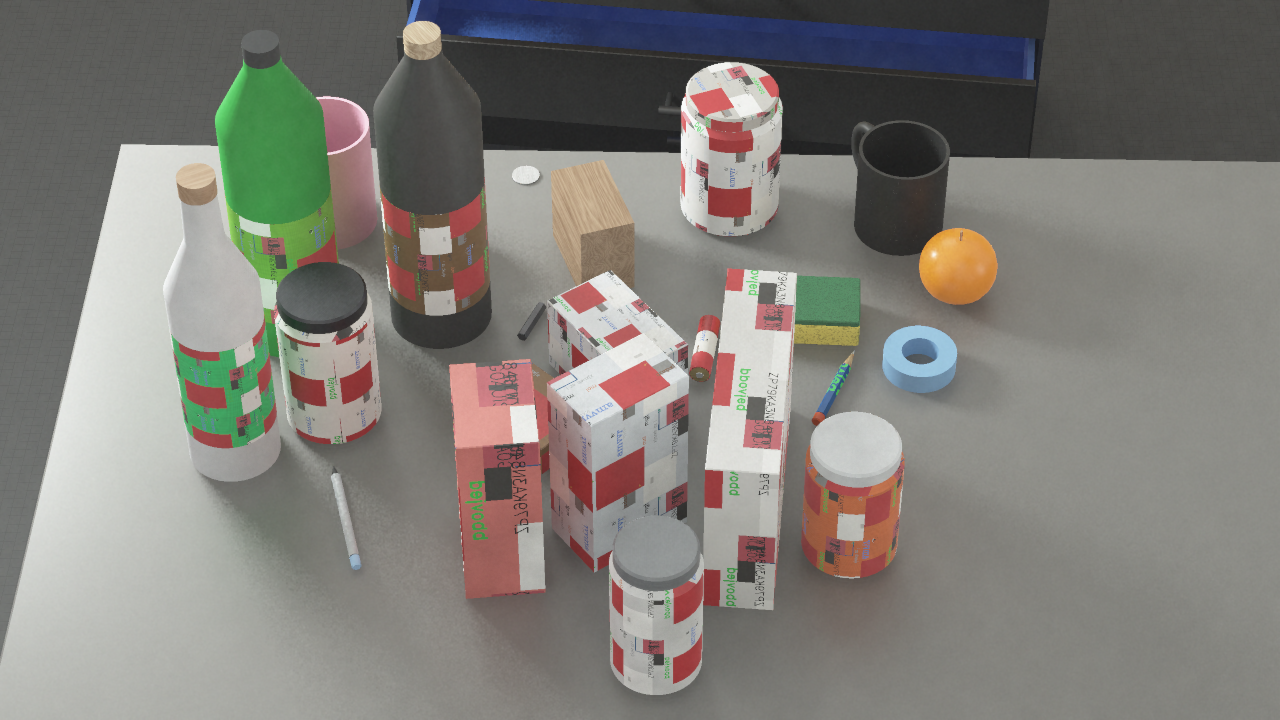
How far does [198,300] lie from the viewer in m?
2.254

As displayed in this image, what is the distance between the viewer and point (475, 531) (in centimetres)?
224.4

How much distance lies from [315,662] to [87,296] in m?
0.476

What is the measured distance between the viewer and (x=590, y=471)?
223.7 centimetres

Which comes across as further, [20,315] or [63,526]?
[20,315]

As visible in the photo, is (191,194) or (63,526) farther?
(63,526)

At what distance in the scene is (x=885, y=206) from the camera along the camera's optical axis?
2.547 meters

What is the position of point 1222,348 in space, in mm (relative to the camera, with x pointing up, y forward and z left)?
(10, 2499, -502)

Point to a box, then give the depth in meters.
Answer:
[748, 439], 2.204 meters

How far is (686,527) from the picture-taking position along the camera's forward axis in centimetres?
216.9

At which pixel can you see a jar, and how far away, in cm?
(656, 605), 214.8 cm

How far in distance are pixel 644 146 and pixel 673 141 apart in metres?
0.068

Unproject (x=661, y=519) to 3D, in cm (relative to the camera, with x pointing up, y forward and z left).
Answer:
(-12.0, 217.4, -1.6)

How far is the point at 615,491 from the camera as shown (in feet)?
7.445

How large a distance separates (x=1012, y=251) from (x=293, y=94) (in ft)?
2.210

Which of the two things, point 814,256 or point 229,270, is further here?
point 814,256

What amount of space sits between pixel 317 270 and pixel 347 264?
0.712 ft

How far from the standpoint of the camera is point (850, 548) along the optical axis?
2281mm

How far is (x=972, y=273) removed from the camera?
249.6 cm
